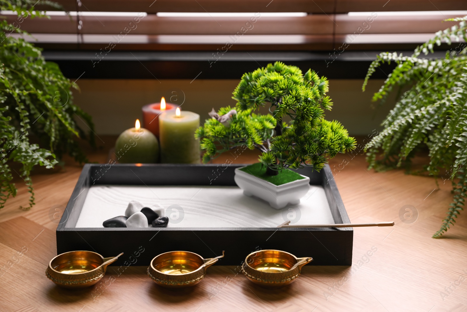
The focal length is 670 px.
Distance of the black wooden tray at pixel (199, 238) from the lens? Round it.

~34 inches

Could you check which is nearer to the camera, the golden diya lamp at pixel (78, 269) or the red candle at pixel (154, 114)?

the golden diya lamp

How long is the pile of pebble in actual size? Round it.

~3 inches

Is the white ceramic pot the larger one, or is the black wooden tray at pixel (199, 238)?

the black wooden tray

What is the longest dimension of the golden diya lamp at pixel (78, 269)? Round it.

~4 inches

